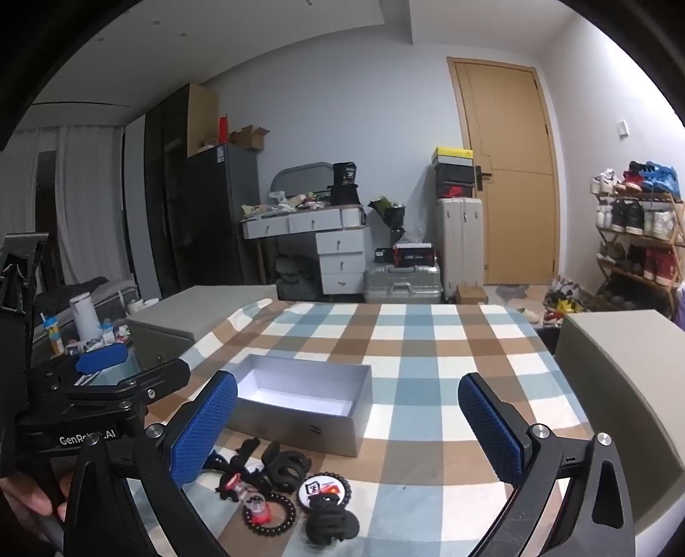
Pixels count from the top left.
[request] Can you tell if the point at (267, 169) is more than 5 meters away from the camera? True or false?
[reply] False
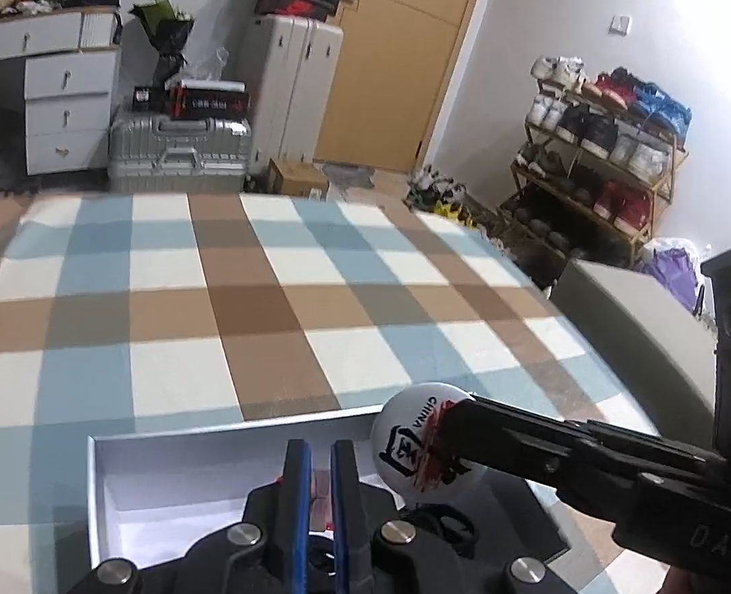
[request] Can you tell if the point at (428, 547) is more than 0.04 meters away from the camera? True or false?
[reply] True
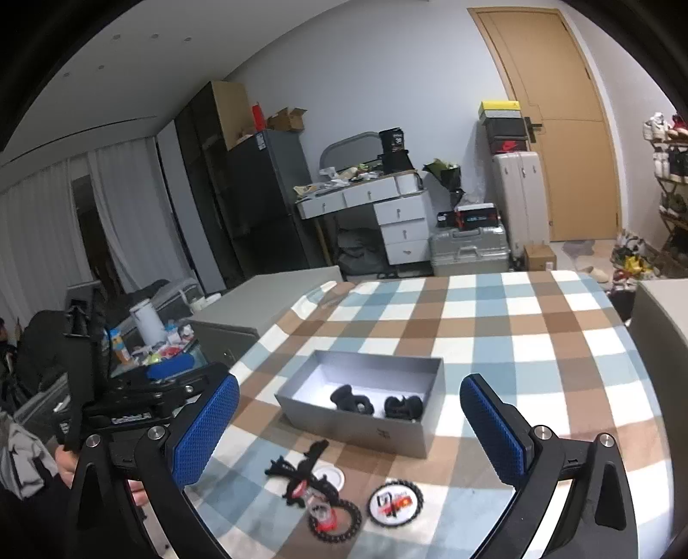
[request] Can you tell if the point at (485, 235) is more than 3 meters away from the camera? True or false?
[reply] False
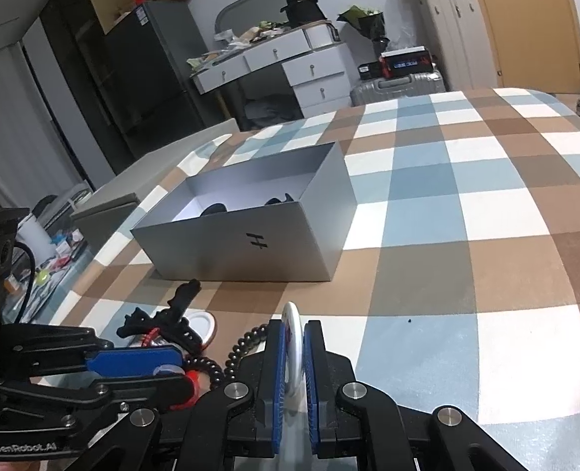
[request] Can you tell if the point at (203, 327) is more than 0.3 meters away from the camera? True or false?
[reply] False
